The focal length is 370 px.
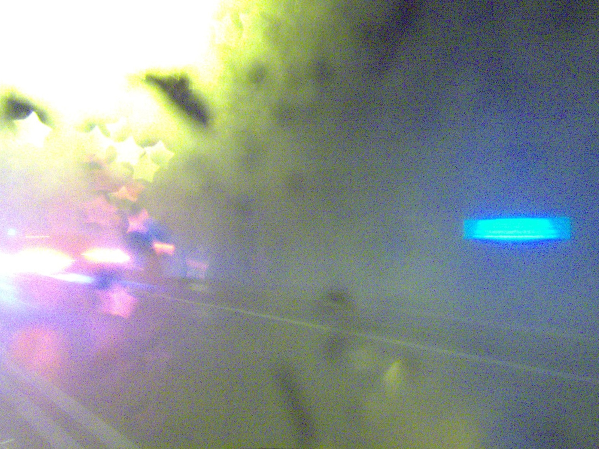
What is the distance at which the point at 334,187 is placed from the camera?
24.4 ft

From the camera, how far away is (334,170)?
24.4 feet

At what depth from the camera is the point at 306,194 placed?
7.83m

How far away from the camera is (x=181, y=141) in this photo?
385 inches

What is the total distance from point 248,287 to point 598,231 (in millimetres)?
6225

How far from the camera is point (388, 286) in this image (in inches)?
260

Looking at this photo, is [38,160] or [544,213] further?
[38,160]

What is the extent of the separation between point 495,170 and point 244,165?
5.32 metres

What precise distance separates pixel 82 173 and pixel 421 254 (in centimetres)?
1332

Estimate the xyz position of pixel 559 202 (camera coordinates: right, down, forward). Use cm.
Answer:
(353, -29, 535)

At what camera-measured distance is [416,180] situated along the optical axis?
21.4 feet

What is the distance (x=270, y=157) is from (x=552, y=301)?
18.6 ft

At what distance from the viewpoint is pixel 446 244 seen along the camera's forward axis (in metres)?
6.18

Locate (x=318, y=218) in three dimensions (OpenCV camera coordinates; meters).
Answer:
(0.39, -0.11, 7.72)

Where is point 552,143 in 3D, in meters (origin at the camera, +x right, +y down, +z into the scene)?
(3.44, -1.08, 5.38)

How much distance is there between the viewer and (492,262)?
5.74 m

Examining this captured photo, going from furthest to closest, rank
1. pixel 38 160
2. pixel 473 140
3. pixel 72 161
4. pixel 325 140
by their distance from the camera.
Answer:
pixel 38 160
pixel 72 161
pixel 325 140
pixel 473 140

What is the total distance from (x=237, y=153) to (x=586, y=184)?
260 inches

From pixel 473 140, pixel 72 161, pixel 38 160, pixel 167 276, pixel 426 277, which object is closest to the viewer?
pixel 167 276

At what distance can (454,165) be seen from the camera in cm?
614

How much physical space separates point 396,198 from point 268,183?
3.07 m

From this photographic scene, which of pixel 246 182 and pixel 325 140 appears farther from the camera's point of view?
pixel 246 182

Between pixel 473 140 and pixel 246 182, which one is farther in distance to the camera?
pixel 246 182
